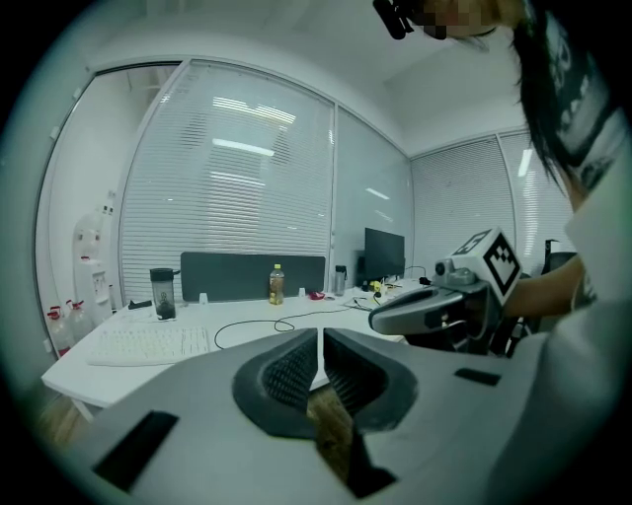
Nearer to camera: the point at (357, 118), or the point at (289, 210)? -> point at (289, 210)
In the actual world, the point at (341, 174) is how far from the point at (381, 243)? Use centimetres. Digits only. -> 62.7
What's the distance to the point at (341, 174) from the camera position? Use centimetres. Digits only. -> 107.0
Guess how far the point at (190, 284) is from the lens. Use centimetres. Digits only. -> 57.3
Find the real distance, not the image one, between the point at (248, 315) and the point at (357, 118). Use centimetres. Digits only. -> 186.0
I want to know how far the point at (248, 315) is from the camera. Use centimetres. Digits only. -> 58.0
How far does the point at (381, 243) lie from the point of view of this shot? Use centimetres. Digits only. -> 111.3
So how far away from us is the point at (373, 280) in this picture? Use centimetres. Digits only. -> 110.6
